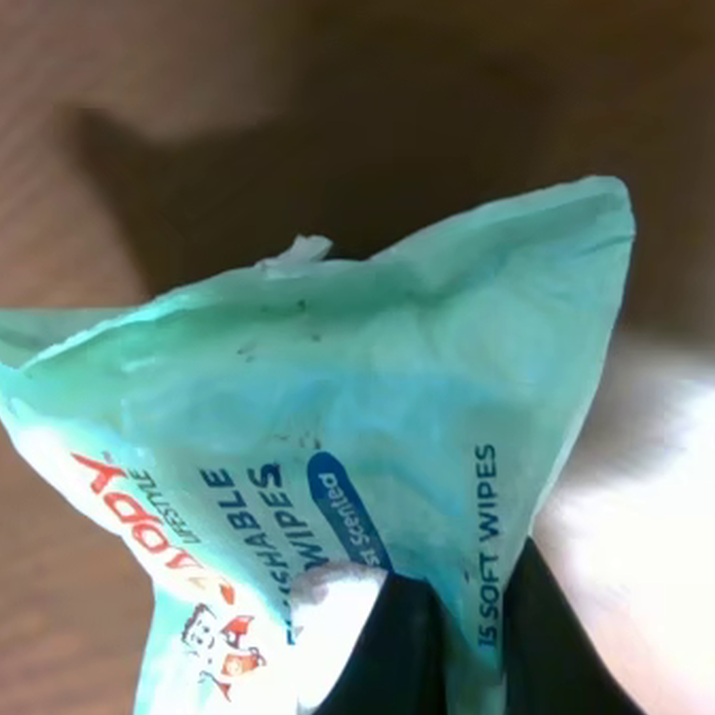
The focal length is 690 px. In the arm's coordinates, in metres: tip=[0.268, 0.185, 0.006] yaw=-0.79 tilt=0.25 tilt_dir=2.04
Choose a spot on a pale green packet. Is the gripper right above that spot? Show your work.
Pale green packet: at (317, 414)
Spot straight below the gripper: (482, 523)
Error right in the image ≈ -0.016 m
Error up in the image ≈ 0.029 m
Image right, in the arm's axes = (cos(yaw), sin(yaw)) = (cos(-0.79), sin(-0.79)) = (0.704, -0.710)
Image up, in the arm's axes = (-sin(yaw), cos(yaw)) = (0.710, 0.704)
Move = error right · image right + error up · image up = -0.016 · (0.704, -0.710) + 0.029 · (0.710, 0.704) = (0.009, 0.032) m
New position = tip + move = (0.268, 0.185) + (0.009, 0.032) = (0.277, 0.217) m
Length of the move = √(0.009² + 0.032²) = 0.033 m
Lined up (within 0.02 m)? 0.033 ≥ 0.02, so no
